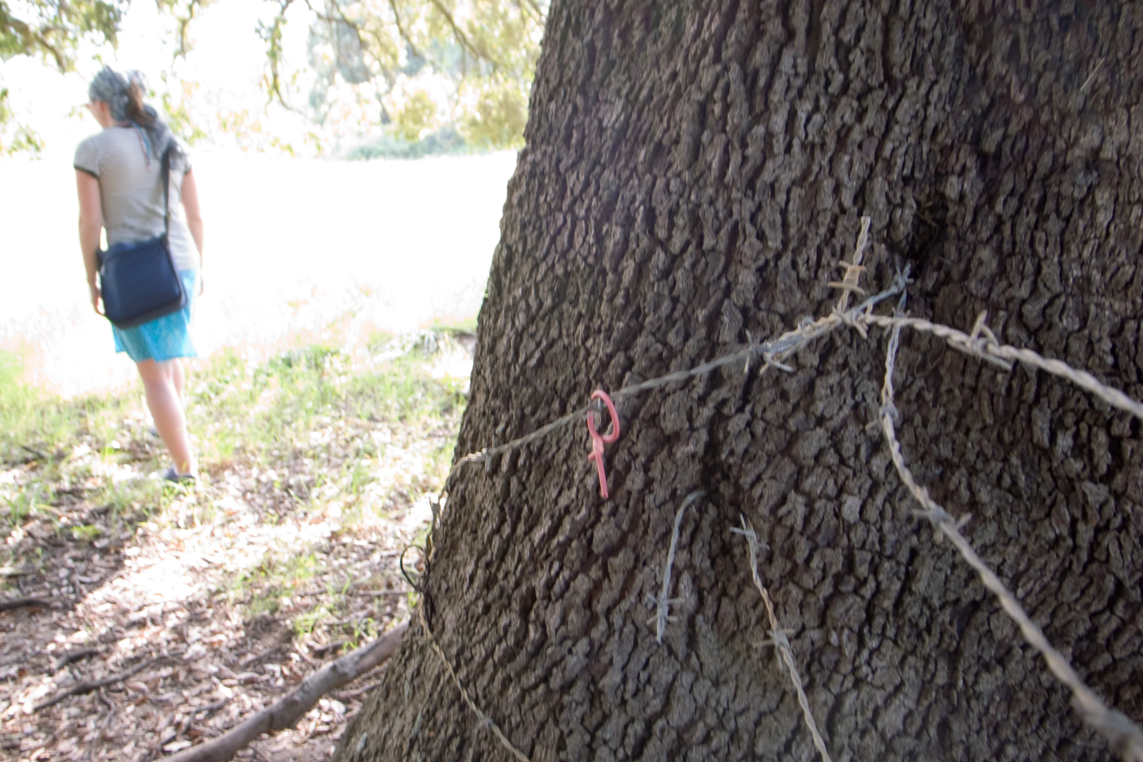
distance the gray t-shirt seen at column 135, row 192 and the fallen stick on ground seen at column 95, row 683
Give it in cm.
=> 179 cm
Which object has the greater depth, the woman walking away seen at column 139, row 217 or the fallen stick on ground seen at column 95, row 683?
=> the woman walking away
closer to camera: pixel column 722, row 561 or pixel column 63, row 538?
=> pixel column 722, row 561
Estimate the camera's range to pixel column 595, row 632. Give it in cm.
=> 185 cm
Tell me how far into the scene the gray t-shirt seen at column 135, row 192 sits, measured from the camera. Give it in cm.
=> 351 cm
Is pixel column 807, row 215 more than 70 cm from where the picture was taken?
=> yes
